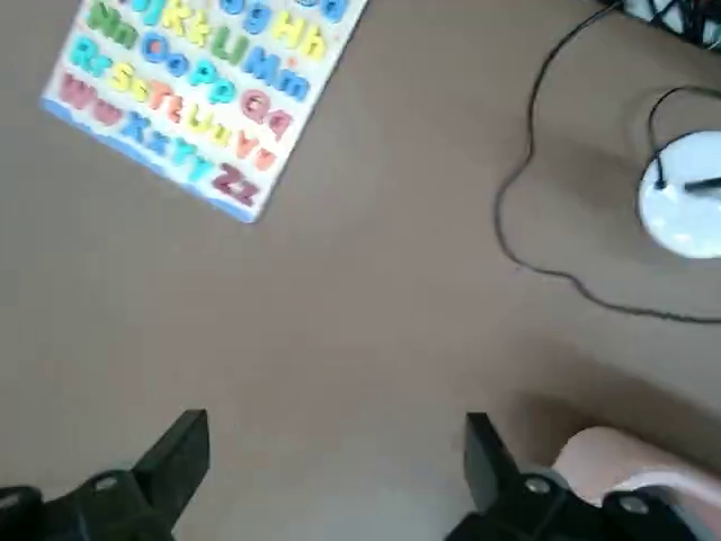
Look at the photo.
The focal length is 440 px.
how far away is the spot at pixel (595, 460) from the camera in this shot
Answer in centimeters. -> Approximately 44.9 centimeters.
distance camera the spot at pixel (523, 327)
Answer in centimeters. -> Looks like 52.4 centimeters.
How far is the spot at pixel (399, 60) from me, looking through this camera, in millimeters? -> It's about 496 millimeters away.
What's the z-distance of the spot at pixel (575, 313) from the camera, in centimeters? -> Estimated at 51.7 centimeters.
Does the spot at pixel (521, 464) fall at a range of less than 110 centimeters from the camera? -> yes
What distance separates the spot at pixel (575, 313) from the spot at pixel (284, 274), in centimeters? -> Roughly 35.3 centimeters in a straight line.
